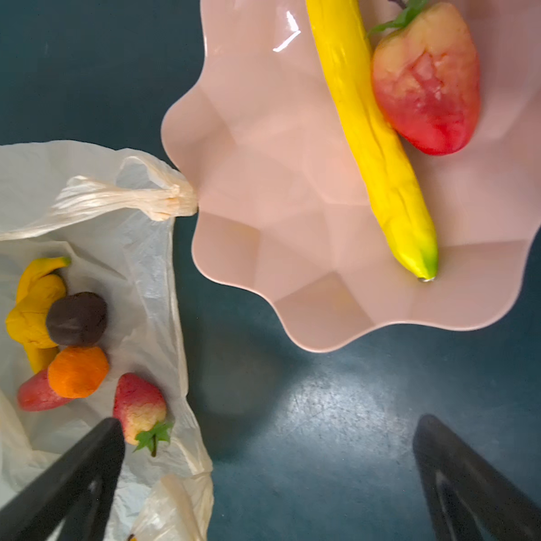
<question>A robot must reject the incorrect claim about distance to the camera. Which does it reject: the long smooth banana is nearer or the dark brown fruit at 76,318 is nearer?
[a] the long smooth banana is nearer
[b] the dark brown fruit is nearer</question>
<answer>b</answer>
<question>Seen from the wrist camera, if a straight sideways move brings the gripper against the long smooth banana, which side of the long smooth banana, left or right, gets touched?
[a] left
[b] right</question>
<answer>a</answer>
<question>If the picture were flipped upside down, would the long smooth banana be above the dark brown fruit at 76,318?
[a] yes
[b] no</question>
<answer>b</answer>
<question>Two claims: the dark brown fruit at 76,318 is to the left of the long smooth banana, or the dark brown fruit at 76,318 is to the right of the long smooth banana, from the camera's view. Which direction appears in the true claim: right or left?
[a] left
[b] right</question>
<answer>a</answer>
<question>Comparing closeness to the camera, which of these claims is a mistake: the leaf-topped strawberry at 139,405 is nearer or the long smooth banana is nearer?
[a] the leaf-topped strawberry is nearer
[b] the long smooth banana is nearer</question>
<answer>a</answer>
